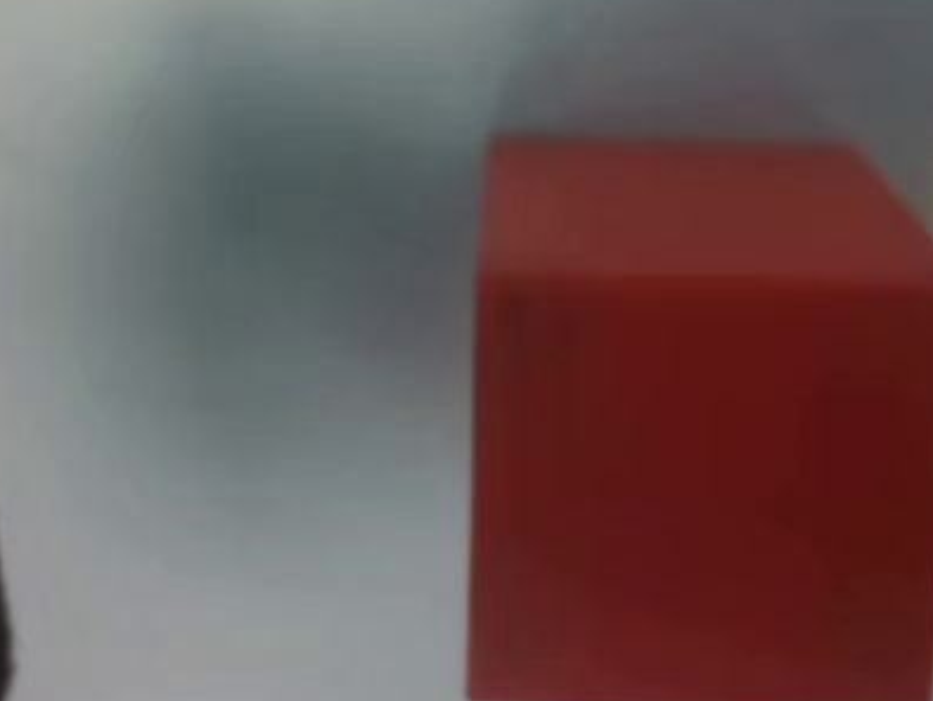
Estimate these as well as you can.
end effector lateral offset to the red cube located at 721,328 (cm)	1.8 right
